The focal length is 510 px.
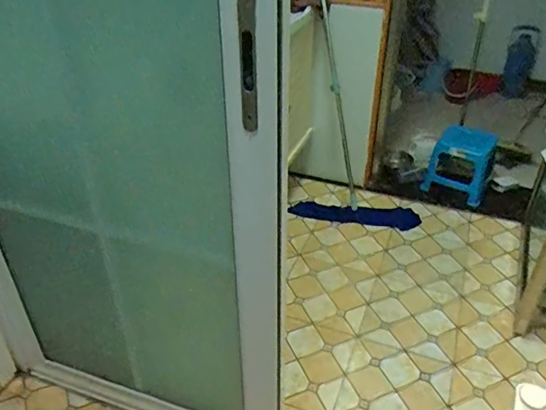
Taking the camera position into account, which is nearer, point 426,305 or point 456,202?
point 426,305

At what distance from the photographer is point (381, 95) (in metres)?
2.208

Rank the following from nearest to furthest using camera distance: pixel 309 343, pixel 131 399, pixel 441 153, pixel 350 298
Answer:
pixel 131 399 < pixel 309 343 < pixel 350 298 < pixel 441 153

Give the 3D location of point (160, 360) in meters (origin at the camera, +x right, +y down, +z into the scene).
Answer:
(-0.322, 0.448, 1.483)

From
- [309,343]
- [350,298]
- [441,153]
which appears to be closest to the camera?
[309,343]

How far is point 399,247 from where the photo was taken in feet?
6.985

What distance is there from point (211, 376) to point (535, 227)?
1.427 meters

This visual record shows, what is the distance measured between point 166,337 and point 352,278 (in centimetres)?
85.1

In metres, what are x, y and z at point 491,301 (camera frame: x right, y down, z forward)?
(0.804, 0.354, 1.832)

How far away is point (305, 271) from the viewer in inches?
84.38

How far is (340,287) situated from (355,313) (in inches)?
5.17

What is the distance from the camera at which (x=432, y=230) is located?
2.217 m

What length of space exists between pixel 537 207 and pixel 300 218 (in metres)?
1.012

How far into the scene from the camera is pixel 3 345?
5.284ft

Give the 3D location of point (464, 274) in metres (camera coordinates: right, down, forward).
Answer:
(0.764, 0.275, 1.983)

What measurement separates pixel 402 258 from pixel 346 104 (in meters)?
0.742

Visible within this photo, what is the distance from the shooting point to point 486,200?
2557 millimetres

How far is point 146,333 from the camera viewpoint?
1.481m

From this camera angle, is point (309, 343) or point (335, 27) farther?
point (335, 27)

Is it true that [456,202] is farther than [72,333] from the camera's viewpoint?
Yes

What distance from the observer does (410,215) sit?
239.1 cm

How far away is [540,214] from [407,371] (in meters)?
0.912

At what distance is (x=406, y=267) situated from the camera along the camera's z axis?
202.8cm
